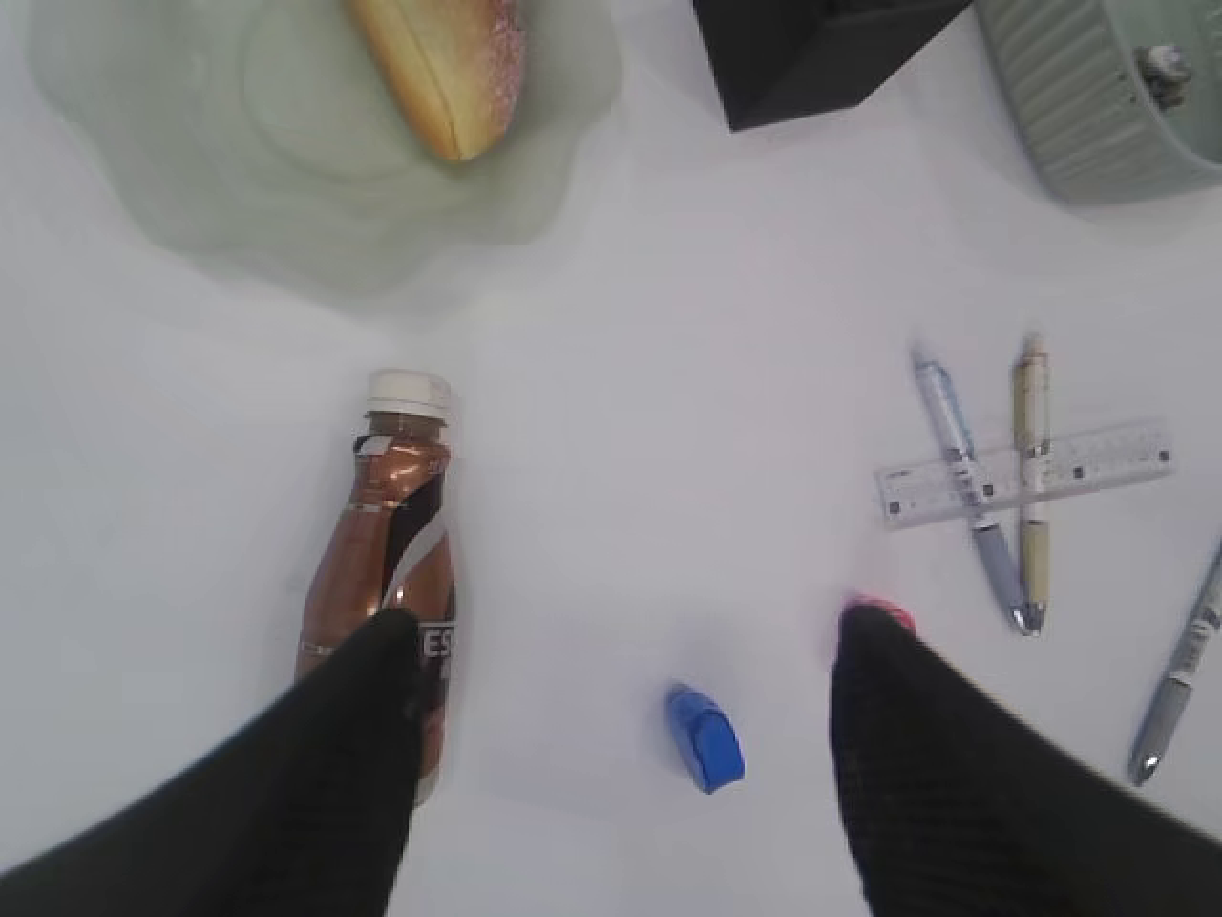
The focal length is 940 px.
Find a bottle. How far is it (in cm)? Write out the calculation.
Location: (388, 553)
Opposite edges: (316, 576), (453, 592)
Span in pixels = sqrt((453 - 316)^2 + (592 - 576)^2) = 138 px
True span ≈ 5.1 cm
Distance = focal length * true span / span in pixels = 940 * 5.1 / 138 = 34.7 cm
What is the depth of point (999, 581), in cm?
45.1
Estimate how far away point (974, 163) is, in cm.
48.0
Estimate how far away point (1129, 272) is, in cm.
49.2
